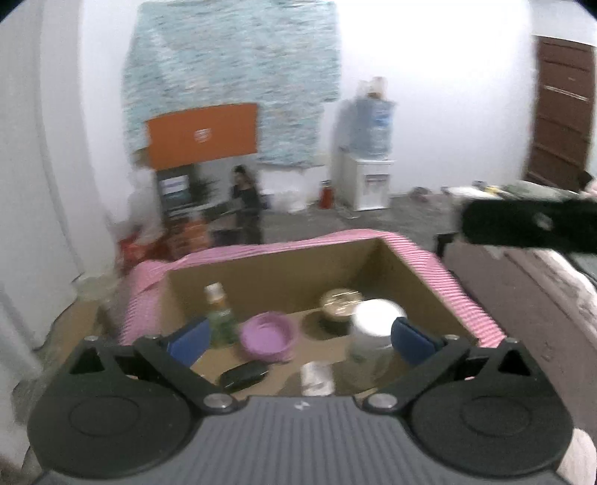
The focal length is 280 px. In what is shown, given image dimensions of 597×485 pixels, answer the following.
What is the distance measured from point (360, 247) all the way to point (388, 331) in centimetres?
16.3

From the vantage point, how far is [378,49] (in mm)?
1416

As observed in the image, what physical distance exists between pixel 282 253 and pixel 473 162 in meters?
2.349

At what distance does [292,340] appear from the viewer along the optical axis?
35.8 centimetres

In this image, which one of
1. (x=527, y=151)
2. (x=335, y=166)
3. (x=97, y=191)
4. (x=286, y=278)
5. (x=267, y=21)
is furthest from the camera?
(x=527, y=151)

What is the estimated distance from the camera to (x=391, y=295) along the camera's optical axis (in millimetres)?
390

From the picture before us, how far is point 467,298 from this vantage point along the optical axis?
0.441 m

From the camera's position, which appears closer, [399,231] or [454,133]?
[399,231]

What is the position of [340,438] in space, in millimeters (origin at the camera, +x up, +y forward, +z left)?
(-38, 47, -8)

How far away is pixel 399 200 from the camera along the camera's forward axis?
1938mm

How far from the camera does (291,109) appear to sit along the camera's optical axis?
1553mm

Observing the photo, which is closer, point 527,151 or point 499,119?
point 499,119

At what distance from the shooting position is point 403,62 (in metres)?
1.479

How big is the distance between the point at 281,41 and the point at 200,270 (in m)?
1.610

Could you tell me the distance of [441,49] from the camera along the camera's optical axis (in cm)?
144.9

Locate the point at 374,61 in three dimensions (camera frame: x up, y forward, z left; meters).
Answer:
(1.224, 1.459, -0.460)

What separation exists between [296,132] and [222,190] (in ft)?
2.562

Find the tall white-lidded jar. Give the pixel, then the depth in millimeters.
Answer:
(371, 338), 267 millimeters
